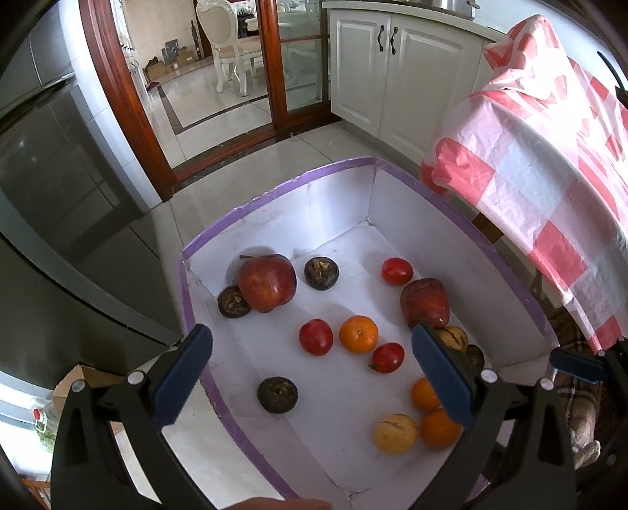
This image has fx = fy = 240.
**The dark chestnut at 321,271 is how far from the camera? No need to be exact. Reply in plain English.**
Approximately 28 cm.

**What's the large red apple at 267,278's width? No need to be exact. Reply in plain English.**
6 cm wide.

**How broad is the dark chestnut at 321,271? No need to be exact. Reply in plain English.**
Close to 4 cm.

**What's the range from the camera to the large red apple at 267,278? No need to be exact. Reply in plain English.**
About 23 cm.

